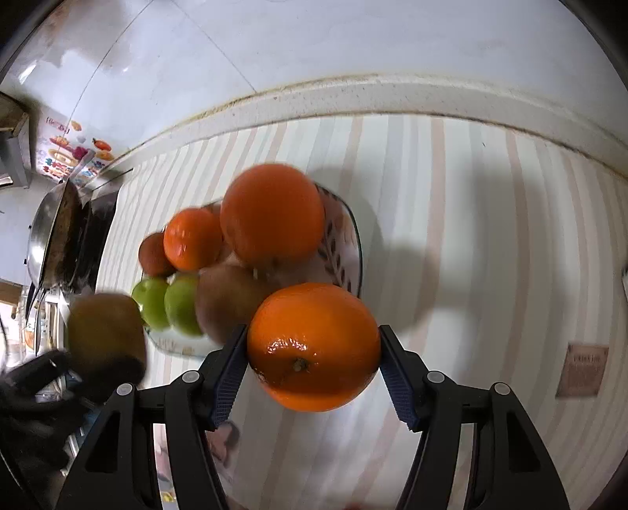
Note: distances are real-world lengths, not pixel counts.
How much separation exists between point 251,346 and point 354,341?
0.042m

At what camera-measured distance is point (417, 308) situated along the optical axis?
0.542 feet

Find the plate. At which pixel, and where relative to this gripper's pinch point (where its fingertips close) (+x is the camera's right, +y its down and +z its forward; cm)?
[351,235], offset (2.7, -5.8, 3.9)

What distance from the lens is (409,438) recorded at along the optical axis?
141mm

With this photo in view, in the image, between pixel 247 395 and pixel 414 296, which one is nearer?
pixel 414 296

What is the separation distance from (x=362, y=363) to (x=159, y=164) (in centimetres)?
48.1

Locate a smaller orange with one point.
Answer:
(192, 239)

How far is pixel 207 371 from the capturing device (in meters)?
0.073

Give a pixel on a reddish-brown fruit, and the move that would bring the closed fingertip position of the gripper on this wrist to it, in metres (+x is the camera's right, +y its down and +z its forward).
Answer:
(155,254), offset (-0.166, -0.049, 0.088)

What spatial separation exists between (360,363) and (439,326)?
104 mm

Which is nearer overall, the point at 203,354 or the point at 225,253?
the point at 203,354

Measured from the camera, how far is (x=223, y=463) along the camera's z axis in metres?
0.191

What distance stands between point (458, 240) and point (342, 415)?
165 millimetres

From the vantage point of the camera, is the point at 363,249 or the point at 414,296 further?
the point at 363,249

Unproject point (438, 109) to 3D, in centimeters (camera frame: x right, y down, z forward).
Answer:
(12.7, -15.9, 18.2)

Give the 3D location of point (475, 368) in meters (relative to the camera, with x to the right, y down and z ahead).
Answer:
(0.121, 0.076, 0.137)

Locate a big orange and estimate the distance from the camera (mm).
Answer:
[272,214], 140 mm

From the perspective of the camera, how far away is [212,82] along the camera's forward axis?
212 mm

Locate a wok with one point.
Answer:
[51,239]

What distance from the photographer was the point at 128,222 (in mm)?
369

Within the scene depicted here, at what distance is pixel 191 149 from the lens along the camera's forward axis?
0.330 meters

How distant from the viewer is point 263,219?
140 millimetres
